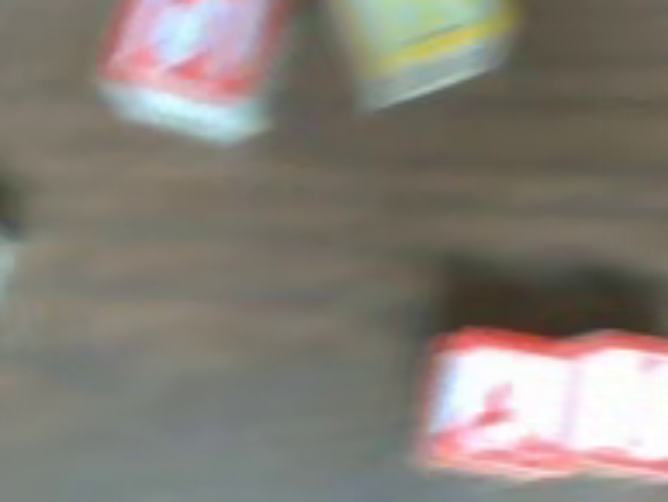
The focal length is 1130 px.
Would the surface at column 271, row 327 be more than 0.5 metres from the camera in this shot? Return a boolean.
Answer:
False
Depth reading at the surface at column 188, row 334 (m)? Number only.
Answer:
0.281
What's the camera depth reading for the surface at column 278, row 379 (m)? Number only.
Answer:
0.278
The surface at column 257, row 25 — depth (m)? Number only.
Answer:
0.262
